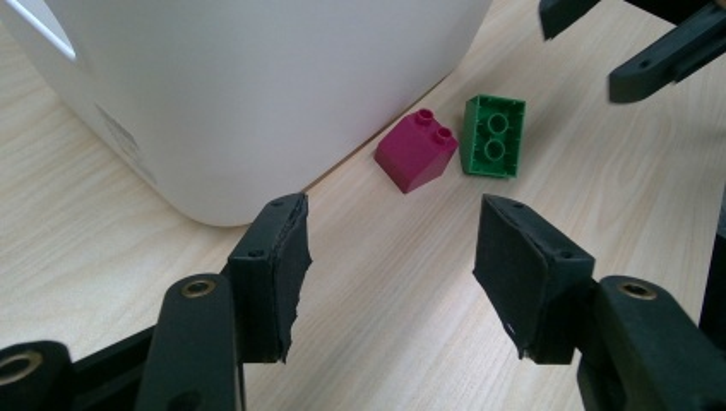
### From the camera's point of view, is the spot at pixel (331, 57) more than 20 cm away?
No.

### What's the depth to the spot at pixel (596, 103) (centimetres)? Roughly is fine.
30 cm.

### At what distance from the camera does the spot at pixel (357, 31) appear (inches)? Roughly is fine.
6 in.

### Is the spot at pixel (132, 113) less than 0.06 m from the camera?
No.

